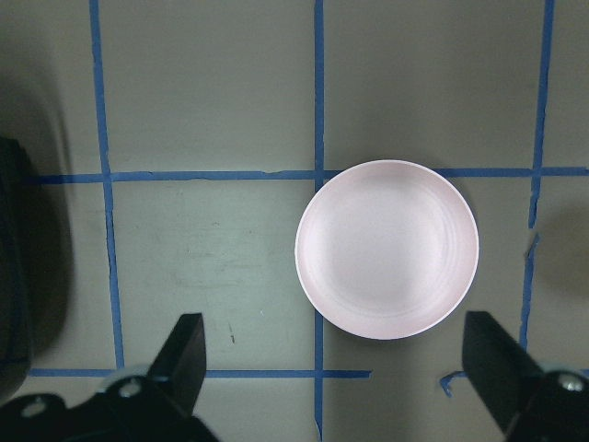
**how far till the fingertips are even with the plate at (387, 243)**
318 millimetres

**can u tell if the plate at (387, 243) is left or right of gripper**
right

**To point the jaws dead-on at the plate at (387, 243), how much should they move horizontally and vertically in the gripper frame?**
77 millimetres to the right; 54 millimetres down

